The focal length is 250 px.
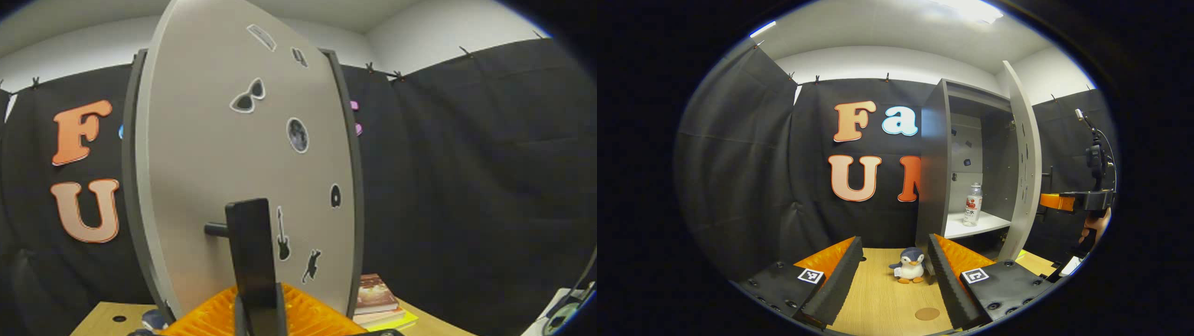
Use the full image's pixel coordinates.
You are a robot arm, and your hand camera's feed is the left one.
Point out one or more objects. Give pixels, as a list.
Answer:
- door handle [251,263]

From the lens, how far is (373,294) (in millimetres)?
203

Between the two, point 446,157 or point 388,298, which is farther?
point 446,157

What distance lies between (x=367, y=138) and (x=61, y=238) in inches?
17.41

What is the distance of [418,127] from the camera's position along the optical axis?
1.090ft

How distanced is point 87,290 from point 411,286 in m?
0.499

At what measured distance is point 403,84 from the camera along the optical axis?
13.50 inches

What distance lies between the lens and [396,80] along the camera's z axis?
1.156 ft

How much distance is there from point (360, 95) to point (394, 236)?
0.233 metres

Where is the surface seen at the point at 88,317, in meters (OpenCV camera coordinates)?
(-0.231, 0.188, 0.142)

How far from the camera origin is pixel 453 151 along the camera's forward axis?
299 millimetres

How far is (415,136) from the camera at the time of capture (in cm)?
33.7

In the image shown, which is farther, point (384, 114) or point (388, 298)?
point (384, 114)

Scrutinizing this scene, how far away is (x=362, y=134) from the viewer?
1.049 ft

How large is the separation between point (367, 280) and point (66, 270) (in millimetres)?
391

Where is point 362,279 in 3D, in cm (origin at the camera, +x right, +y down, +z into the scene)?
(7.8, 14.0, 24.3)

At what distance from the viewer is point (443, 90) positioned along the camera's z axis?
0.294 meters

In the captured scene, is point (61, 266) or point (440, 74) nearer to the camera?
point (61, 266)
